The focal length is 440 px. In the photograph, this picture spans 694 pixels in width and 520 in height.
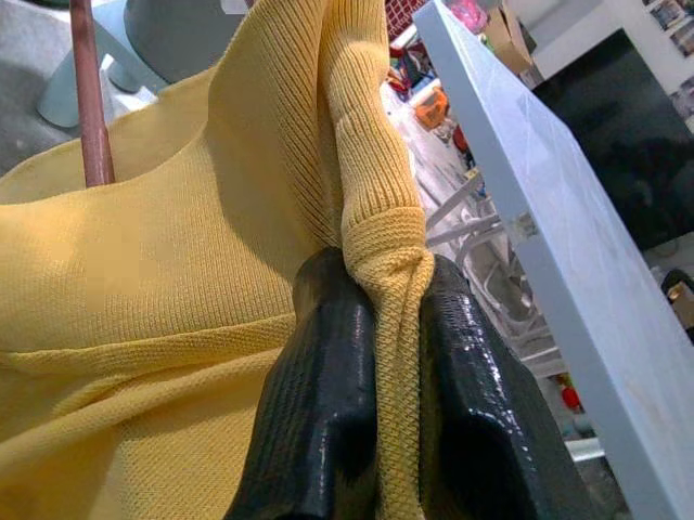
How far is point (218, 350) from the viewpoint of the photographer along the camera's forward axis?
0.10 meters

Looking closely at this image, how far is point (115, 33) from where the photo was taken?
2.636ft

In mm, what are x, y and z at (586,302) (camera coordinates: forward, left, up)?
(532, -290, -57)

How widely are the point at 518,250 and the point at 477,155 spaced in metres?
0.14

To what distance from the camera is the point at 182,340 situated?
0.333ft

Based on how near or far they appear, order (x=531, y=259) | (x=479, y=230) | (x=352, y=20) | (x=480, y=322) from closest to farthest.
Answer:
(x=480, y=322)
(x=352, y=20)
(x=531, y=259)
(x=479, y=230)

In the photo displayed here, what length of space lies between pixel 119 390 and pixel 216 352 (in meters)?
0.03

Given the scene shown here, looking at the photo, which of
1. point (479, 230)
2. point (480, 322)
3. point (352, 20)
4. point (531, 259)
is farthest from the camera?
point (479, 230)

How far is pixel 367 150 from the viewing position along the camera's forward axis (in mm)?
81

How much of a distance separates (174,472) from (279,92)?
8.5 cm

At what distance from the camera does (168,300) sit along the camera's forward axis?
107 mm

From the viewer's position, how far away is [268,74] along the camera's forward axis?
9.6cm

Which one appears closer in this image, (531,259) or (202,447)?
(202,447)

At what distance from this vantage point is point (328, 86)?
91 millimetres

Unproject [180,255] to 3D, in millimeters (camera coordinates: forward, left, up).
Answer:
(114, 43, 0)

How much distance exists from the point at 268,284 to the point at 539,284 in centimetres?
49.1

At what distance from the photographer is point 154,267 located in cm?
11.4

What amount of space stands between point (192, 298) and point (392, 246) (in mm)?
57

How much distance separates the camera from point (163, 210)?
125 mm

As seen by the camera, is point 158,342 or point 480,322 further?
point 158,342

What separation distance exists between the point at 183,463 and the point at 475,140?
0.57m

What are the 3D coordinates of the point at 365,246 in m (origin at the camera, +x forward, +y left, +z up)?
(0.072, -0.003, 0.002)

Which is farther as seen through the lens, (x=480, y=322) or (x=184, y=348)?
(x=184, y=348)
